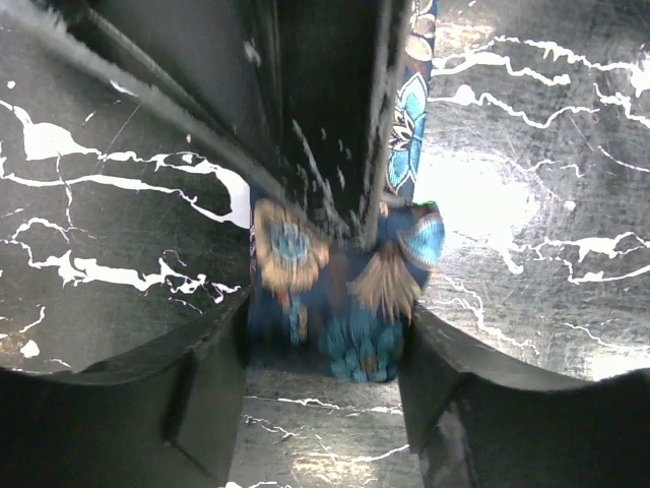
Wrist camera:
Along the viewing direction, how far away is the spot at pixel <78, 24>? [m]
It's 0.066m away.
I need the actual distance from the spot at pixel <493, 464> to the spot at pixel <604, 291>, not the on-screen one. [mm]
Just about 128mm.
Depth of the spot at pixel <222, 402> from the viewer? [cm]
Roughly 10.5cm from the viewpoint.
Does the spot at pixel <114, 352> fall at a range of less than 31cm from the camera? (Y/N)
Y
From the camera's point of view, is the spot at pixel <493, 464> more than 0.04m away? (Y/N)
Y
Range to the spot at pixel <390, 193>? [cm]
10.7cm.
